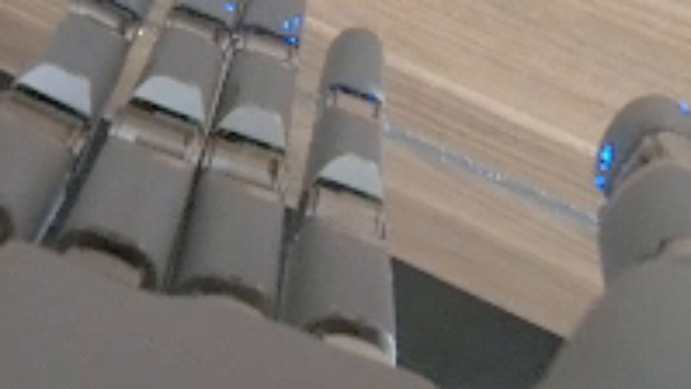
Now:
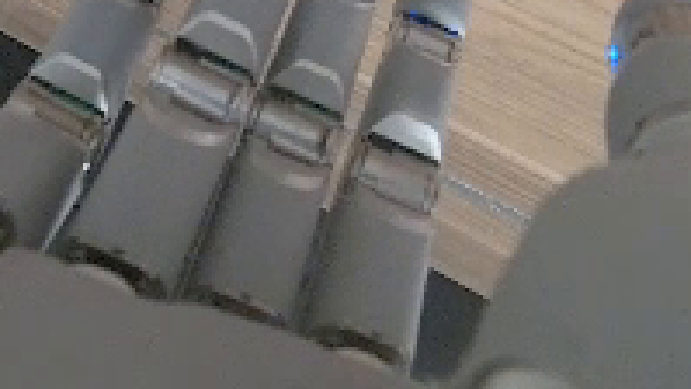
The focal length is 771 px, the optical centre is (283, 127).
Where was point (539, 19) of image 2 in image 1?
out of view
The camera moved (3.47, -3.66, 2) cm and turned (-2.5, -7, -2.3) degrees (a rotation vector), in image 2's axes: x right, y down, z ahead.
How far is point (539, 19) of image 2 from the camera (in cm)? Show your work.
Match in image 1: out of view, so can't triangulate
Depth by eye ≈ 22.8 cm
